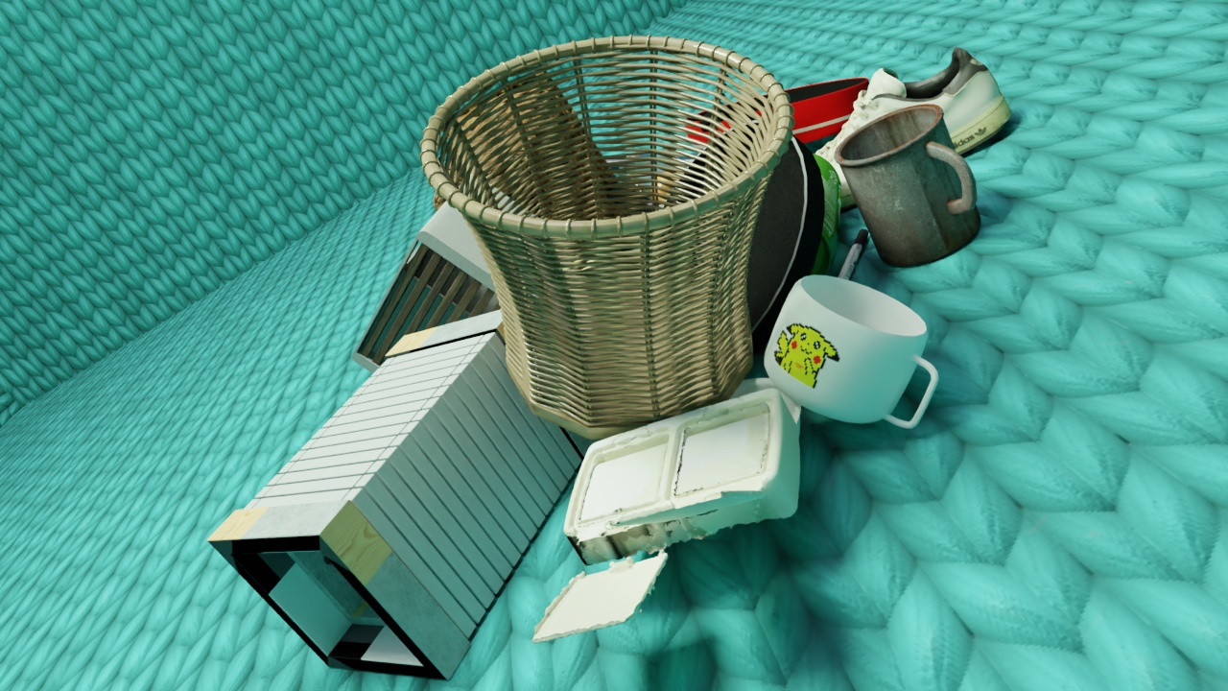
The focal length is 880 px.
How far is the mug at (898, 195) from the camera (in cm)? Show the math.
Endpoints: (879, 116), (944, 258)
Real span ≈ 12.7 cm
Span in pixels = √((944 − 879)² + (258 − 116)²) = 156 px
Distance from the camera = focal length × real span ÷ span in pixels = 880 × 12.7 ÷ 156 = 71.6 cm
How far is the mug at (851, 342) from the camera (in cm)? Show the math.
Endpoints: (774, 325), (934, 388)
Real span ≈ 11.3 cm
Span in pixels = √((934 − 774)² + (388 − 325)²) = 172 px
Distance from the camera = focal length × real span ÷ span in pixels = 880 × 11.3 ÷ 172 = 57.8 cm
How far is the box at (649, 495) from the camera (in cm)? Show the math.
Endpoints: (534, 630), (799, 459)
Real span ≈ 18.2 cm
Span in pixels = √((799 − 534)² + (630 − 459)²) = 315 px
Distance from the camera = focal length × real span ÷ span in pixels = 880 × 18.2 ÷ 315 = 50.8 cm
